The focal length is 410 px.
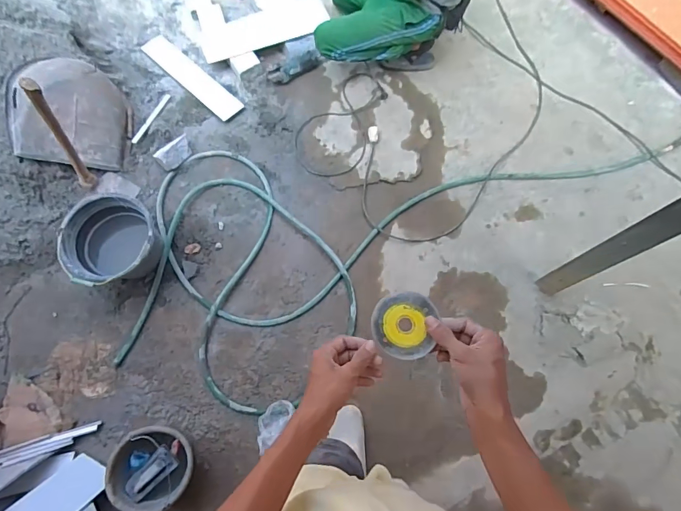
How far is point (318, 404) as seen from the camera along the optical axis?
0.506 meters

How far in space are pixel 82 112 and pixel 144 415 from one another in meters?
1.099

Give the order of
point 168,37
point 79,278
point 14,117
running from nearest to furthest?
1. point 79,278
2. point 14,117
3. point 168,37

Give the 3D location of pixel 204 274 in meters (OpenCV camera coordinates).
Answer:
(-0.508, 0.072, 1.508)

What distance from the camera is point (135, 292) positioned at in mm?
1442

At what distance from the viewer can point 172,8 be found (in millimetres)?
1859

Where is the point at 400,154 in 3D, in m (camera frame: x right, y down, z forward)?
(0.243, -0.415, 1.673)

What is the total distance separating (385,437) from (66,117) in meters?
1.642

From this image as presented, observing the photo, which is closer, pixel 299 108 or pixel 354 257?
pixel 354 257

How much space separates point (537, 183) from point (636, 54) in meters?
0.840

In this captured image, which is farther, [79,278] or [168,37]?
[168,37]

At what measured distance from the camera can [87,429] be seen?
1.317 m

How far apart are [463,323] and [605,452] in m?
1.213

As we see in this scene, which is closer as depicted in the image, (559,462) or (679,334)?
(559,462)

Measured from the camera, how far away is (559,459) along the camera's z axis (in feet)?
4.434

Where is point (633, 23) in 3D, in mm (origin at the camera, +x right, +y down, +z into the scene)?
(1310, -1037, 1859)

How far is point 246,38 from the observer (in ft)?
5.736

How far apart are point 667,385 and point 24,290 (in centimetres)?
227.5

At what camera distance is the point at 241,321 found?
1.451 m

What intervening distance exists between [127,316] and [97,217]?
35.9cm

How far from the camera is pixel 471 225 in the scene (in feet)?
5.236

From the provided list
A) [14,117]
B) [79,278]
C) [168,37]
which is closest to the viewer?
[79,278]

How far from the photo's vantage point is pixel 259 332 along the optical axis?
145.2cm
